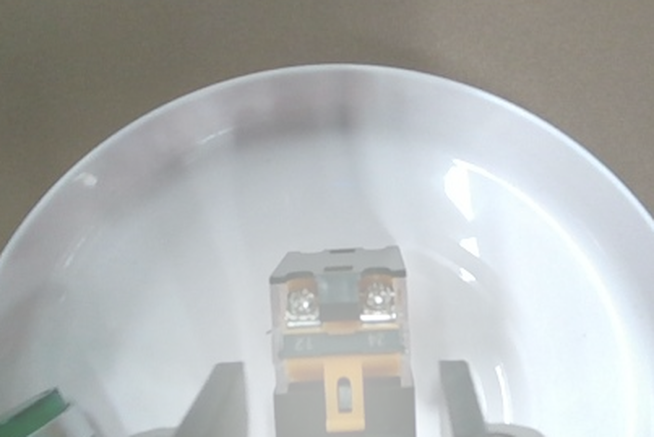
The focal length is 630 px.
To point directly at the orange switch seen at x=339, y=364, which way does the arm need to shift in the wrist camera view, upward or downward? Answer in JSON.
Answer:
{"value": "up"}
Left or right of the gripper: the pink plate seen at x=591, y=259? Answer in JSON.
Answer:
{"value": "right"}
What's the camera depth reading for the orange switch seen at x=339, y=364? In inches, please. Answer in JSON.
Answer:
{"value_in": 5.1}
